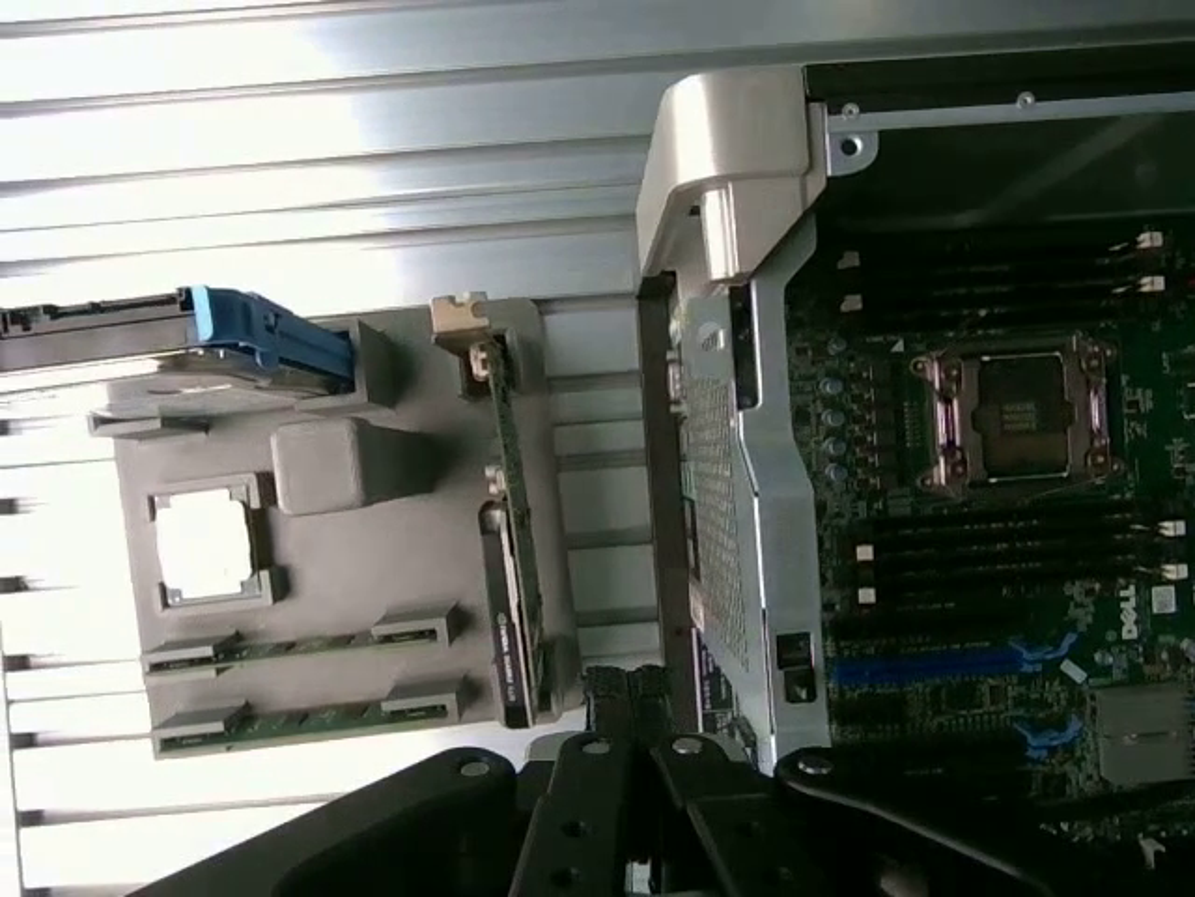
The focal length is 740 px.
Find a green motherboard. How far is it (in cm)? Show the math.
Position in the image: (994, 384)
Edges: (990, 232), (990, 793)
Apparent size = 793 - 232 = 561 px
True size ~ 27.2 cm
Distance from the camera = focal length * true size / apparent size = 740 * 27.2 / 561 = 35.9 cm
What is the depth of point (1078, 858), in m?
0.08
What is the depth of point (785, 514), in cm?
20.3
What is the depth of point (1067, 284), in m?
0.35
